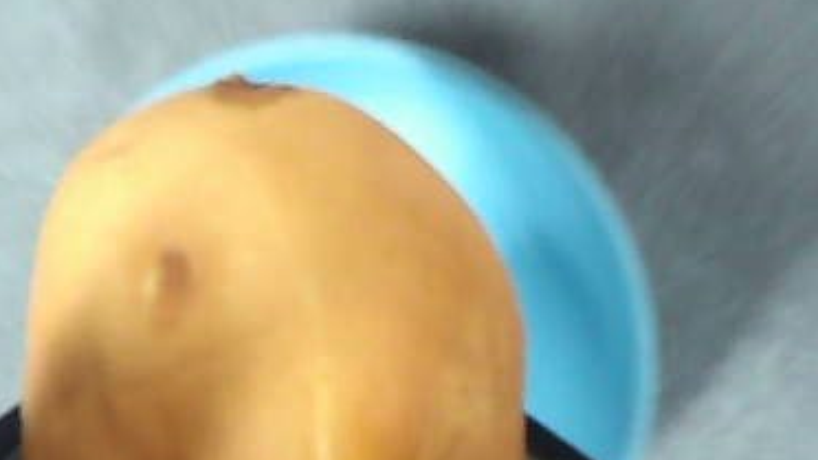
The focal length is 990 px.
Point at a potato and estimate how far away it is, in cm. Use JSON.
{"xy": [273, 447], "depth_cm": 8.6}
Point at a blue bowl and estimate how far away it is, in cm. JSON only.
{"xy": [557, 227], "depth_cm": 20.3}
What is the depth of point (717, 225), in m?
0.219
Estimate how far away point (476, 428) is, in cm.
9.4
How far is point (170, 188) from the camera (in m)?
0.097
